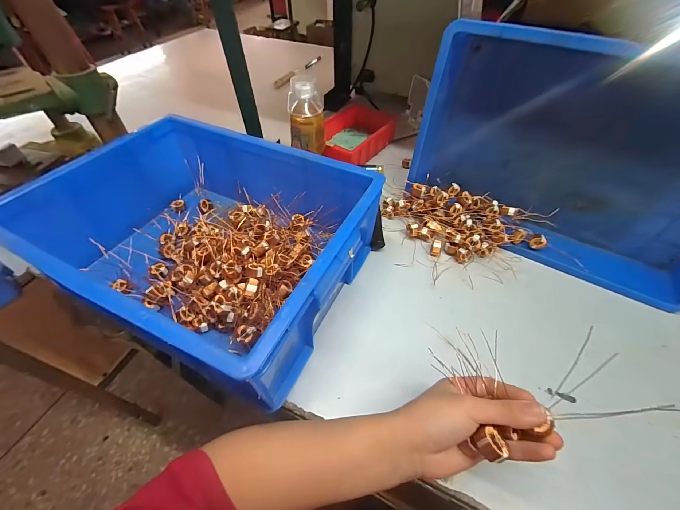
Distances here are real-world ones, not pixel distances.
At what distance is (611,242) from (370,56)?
0.734 metres

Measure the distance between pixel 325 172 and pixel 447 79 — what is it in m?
0.224

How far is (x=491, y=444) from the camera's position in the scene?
0.736ft

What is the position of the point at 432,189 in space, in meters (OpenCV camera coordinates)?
(0.164, -0.116, 0.515)

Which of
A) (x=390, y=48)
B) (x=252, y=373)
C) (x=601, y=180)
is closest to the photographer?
(x=252, y=373)

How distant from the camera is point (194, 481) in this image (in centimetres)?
24.2

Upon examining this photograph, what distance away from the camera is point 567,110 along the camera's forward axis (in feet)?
1.691

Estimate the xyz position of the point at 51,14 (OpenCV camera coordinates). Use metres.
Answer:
(-0.400, -0.333, 0.402)

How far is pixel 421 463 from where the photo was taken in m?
0.237

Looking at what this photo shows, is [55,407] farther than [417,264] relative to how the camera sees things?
Yes

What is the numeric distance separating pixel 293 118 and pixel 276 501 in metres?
0.536

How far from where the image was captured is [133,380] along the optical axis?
1025 mm

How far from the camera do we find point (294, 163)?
1.474ft

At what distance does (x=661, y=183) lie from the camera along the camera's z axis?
40.0 centimetres

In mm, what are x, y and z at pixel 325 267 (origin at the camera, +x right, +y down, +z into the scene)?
(-15, 13, 298)

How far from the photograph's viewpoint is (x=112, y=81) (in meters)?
0.479

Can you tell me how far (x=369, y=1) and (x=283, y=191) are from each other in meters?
0.548

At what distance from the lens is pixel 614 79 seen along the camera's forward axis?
446 millimetres

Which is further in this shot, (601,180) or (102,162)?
(601,180)

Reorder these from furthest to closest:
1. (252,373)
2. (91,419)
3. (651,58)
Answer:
(91,419), (651,58), (252,373)

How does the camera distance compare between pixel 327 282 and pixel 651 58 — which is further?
pixel 651 58

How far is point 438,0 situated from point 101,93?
0.707 meters

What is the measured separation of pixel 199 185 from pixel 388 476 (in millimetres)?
535
